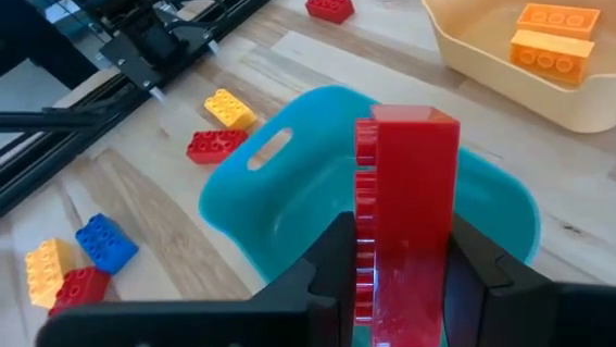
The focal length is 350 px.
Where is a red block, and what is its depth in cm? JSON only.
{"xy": [406, 138], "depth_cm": 8.3}
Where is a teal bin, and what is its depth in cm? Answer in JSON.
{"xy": [274, 203], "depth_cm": 30.9}
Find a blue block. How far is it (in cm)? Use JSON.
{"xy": [110, 248], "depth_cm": 33.1}
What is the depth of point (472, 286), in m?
0.067
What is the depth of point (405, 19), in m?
0.440
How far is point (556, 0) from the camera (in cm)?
35.3
